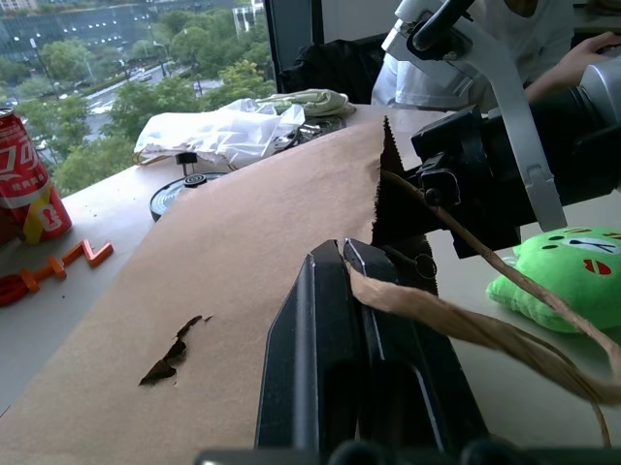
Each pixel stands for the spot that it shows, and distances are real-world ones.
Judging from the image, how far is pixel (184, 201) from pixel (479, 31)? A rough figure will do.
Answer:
Around 7 in.
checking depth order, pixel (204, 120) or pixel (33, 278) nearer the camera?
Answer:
Pixel (33, 278) is nearer the lens.
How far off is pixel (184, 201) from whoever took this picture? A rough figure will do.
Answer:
Maybe 9 in.
